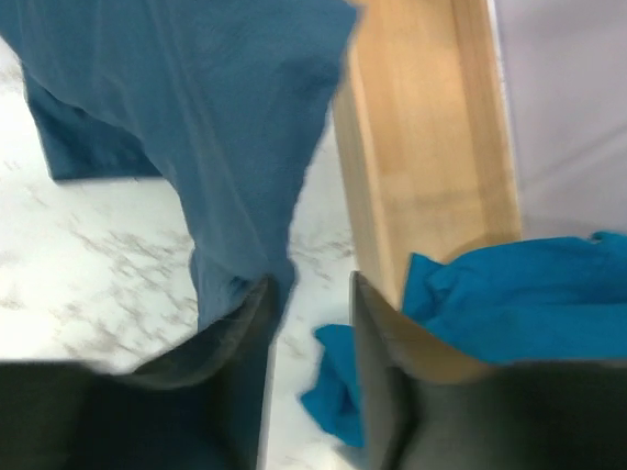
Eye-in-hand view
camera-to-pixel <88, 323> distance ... 39.7cm
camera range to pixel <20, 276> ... 37.5cm
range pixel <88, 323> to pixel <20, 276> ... 7.0cm
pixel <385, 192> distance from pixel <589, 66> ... 31.5cm
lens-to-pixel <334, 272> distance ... 51.0cm
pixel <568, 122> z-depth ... 57.9cm
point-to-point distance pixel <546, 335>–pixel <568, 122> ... 33.0cm
